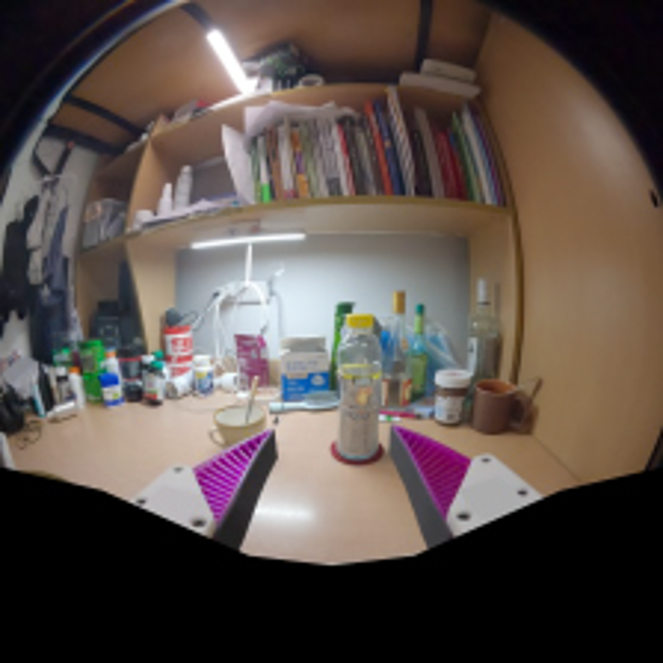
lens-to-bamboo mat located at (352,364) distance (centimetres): No bamboo mat in view.
